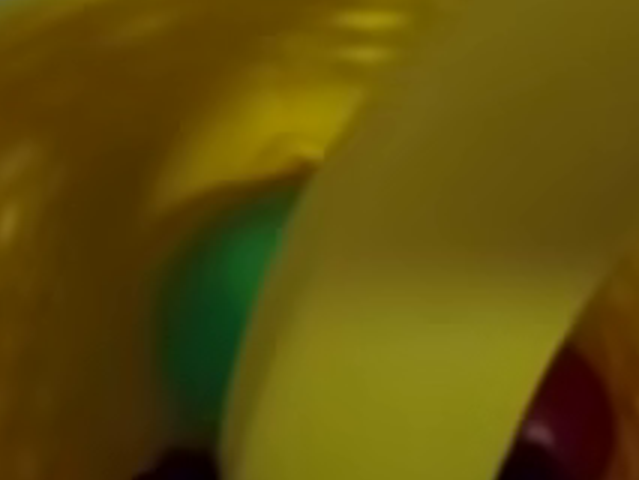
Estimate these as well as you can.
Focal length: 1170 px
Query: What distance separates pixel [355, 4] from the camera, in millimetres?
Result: Approx. 265 millimetres.
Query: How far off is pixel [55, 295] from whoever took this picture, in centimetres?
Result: Approx. 28.8 centimetres.
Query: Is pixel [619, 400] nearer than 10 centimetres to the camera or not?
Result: No.
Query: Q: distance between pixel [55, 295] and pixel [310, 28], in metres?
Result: Approx. 0.092 metres.
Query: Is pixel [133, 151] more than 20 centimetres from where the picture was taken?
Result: Yes.
